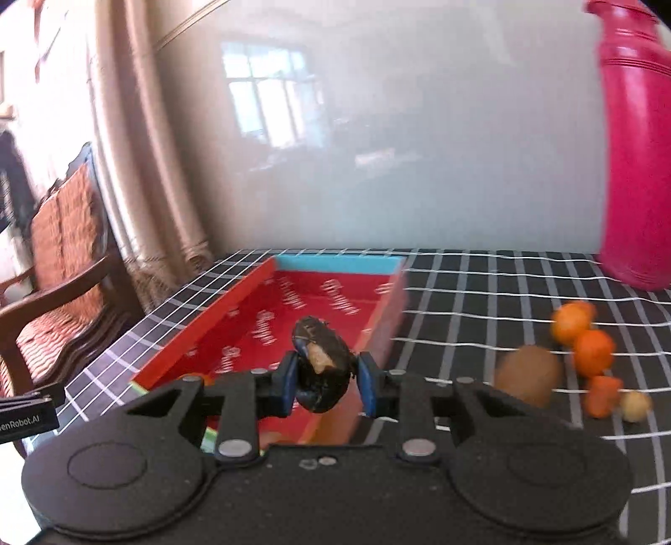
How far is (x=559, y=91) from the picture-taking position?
27.2cm

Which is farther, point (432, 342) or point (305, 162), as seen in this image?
point (305, 162)

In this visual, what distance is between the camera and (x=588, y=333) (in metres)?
0.187

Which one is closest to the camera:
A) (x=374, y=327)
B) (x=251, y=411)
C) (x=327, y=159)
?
(x=251, y=411)

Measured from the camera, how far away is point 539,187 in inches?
13.90

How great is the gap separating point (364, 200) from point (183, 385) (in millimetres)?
452

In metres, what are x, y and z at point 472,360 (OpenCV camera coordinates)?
(0.125, 0.067, 0.247)

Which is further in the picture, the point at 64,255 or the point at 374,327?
the point at 64,255

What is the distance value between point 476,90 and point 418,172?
0.154 m

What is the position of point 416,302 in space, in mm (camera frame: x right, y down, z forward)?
(99, 20, 344)

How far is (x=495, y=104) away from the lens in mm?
330

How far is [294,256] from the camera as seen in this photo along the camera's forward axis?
0.379m

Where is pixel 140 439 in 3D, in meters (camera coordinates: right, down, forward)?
(-0.041, 0.034, 0.052)

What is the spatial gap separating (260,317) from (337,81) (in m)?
0.367

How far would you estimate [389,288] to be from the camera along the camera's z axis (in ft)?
0.883

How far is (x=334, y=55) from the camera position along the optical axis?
0.390 m

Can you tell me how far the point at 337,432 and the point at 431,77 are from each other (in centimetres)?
44.1

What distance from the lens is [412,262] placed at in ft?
1.400

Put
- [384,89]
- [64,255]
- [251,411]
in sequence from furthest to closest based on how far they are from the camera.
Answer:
[64,255] → [384,89] → [251,411]

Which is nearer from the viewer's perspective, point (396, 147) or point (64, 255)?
point (396, 147)

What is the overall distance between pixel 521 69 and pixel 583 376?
38.2 centimetres

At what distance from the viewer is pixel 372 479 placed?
0.049 meters

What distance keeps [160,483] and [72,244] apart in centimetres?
112.3
